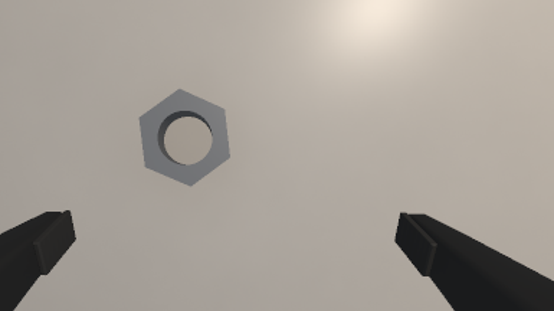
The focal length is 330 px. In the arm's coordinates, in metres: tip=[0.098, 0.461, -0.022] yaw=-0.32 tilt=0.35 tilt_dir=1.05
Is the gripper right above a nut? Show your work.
Nut: pixel (154, 127)
Going straight down, the gripper lands at: (226, 200)
Gap right in the picture: about -0.033 m
Gap up in the picture: about 0.035 m
Picture right, in the arm's axes = (cos(yaw), sin(yaw)) = (cos(-0.32), sin(-0.32)) = (0.949, -0.315)
Picture up, in the arm's axes = (-sin(yaw), cos(yaw)) = (0.315, 0.949)
Move = gap right * picture right + gap up * picture up = -0.033 * (0.949, -0.315) + 0.035 * (0.315, 0.949) = (-0.020, 0.044) m
Goal = tip + move = (0.098, 0.461) + (-0.020, 0.044) = (0.078, 0.505) m
Distance to move = sqrt((-0.020)^2 + 0.044^2) = 0.048 m
Lined up (within 0.02 m)? 0.048 >= 0.02, so no
